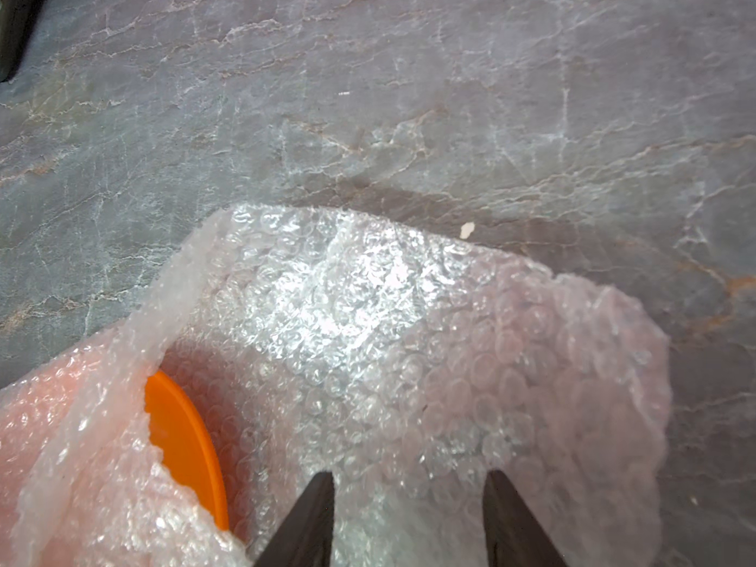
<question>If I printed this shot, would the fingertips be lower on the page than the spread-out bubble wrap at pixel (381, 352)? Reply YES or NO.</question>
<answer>YES</answer>
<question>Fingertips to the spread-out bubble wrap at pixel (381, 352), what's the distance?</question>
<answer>about 61 mm</answer>
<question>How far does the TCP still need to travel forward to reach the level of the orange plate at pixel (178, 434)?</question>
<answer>about 47 mm</answer>
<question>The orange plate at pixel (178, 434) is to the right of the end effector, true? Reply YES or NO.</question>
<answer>NO</answer>
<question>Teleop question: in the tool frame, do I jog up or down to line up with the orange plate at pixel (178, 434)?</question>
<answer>down</answer>
